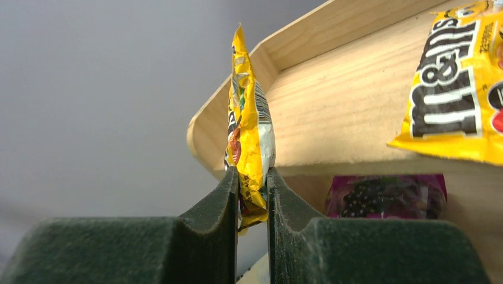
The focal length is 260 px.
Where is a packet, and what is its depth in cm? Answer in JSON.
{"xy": [250, 151], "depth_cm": 13.5}
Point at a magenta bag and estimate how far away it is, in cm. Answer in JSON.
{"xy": [365, 196], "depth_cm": 30.6}
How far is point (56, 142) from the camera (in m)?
0.522
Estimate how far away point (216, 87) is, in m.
0.584
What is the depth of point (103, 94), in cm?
52.3
